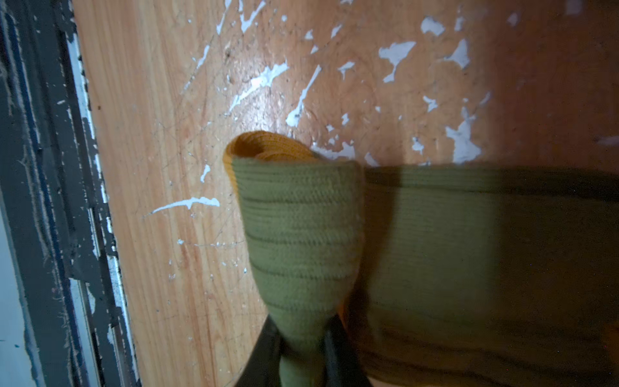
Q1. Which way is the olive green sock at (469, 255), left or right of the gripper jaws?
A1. right

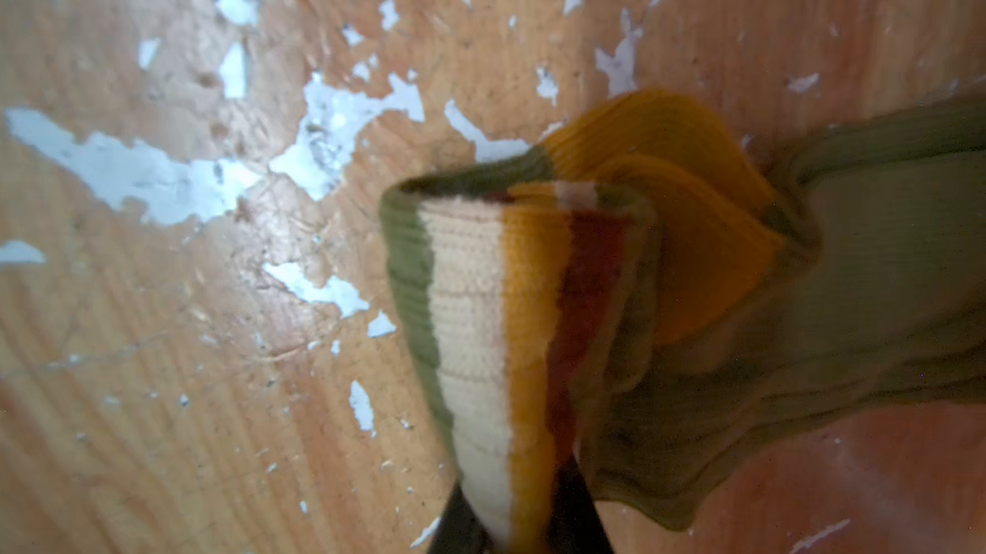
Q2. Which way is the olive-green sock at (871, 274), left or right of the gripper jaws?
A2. right

